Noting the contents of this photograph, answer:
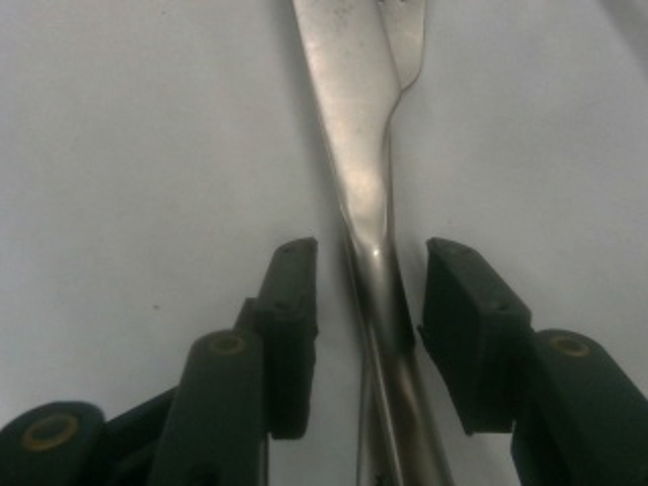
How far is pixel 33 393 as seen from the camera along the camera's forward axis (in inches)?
4.60

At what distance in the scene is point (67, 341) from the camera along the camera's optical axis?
117mm

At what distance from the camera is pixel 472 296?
73 millimetres

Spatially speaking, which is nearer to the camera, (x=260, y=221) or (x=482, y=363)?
(x=482, y=363)

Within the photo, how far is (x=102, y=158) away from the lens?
0.389 feet

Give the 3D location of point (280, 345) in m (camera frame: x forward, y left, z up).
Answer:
(0.071, 0.007, -0.016)

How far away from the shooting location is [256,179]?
11.7 centimetres

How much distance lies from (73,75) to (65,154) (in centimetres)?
2.2

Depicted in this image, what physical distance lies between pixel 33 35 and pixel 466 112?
0.120 metres

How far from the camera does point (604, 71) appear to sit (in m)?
0.115

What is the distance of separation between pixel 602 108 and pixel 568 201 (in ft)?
0.087

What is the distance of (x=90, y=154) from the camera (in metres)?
0.119

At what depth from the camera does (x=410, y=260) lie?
0.338 feet

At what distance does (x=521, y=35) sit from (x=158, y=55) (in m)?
0.097

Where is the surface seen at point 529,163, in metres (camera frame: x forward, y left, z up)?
(0.114, -0.054, 0.021)

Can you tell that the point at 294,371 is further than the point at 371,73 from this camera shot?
No

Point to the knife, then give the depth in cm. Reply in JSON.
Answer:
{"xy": [349, 122], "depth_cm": 10.1}

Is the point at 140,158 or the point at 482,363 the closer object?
the point at 482,363
